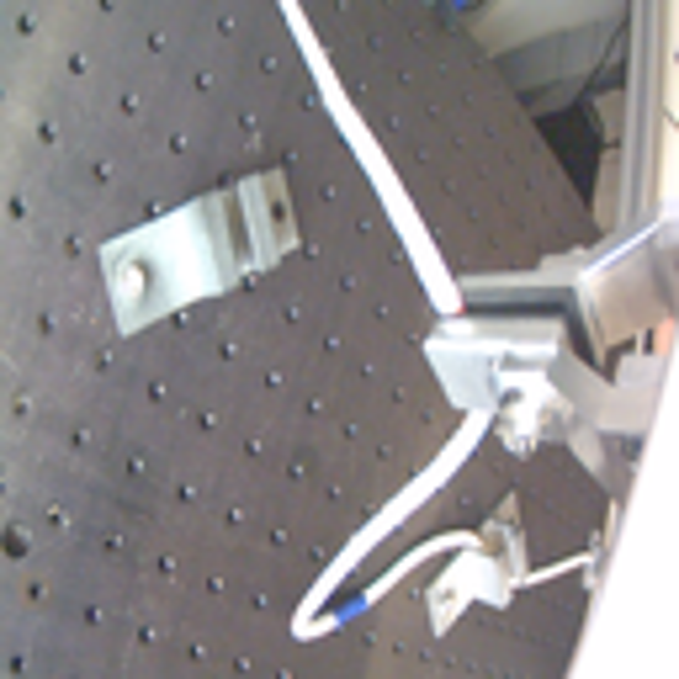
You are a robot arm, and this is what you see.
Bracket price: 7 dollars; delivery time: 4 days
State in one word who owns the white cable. Unknown
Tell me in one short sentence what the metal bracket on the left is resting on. It is on the dark board with a grid of holes.
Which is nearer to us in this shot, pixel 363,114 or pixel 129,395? pixel 129,395
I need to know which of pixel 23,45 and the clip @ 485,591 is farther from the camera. the clip @ 485,591
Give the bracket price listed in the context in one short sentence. The bracket price is 7 dollars.
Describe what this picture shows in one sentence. A metal gripper holds a white cable above a dark board dotted with a grid of holes, with two metal brackets on the board.
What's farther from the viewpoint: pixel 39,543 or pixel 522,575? pixel 522,575
